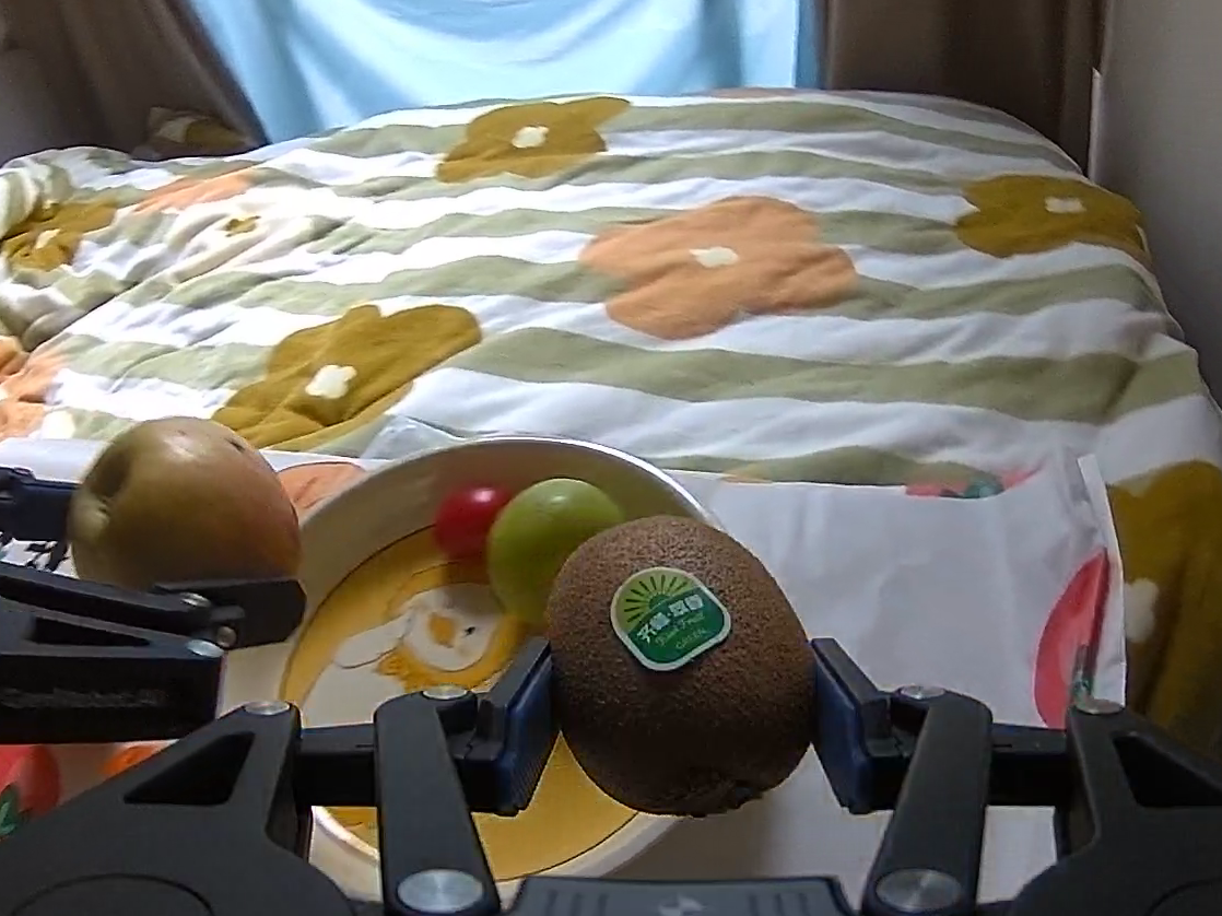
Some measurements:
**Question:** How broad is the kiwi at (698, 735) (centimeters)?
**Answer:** 4.0 centimeters

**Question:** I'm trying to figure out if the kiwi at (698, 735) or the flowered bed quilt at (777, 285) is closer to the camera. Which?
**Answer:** The kiwi

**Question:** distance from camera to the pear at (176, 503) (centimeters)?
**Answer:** 18.2 centimeters

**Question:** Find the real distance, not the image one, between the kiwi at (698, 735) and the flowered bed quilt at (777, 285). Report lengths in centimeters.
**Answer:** 71.3 centimeters

